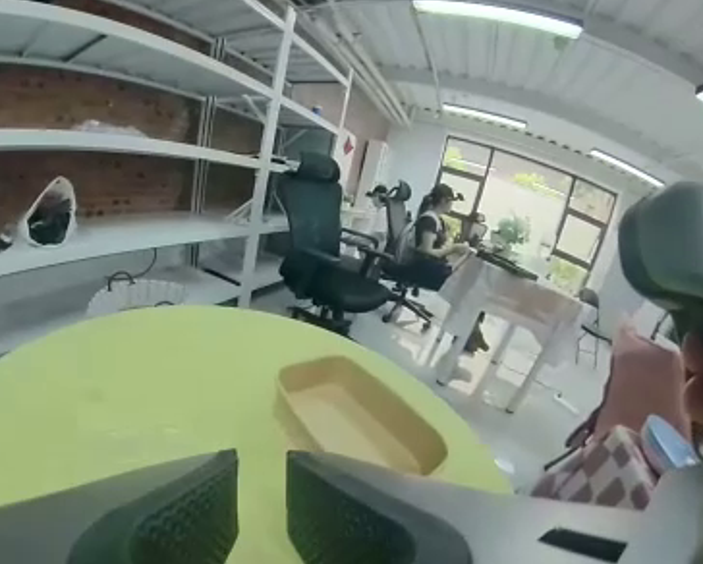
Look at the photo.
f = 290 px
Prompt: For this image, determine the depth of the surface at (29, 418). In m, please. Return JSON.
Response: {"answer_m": 0.14}

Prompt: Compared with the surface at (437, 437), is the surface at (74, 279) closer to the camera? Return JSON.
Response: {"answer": false}

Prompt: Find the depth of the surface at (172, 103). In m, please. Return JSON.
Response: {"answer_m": 1.54}

